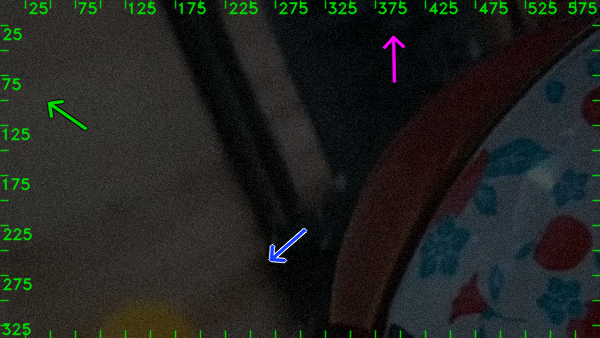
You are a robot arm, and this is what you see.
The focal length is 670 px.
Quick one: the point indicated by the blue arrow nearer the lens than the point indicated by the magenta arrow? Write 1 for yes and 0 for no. 1
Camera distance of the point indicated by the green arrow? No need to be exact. approx. 60 cm
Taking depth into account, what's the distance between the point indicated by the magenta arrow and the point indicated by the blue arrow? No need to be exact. approx. 243 cm
